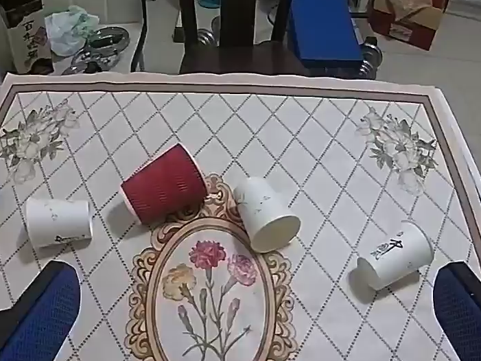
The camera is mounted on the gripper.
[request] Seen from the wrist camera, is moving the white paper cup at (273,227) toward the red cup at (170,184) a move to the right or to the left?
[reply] Left
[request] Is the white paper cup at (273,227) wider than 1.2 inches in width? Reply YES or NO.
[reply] YES
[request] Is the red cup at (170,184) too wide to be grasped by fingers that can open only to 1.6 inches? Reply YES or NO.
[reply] YES
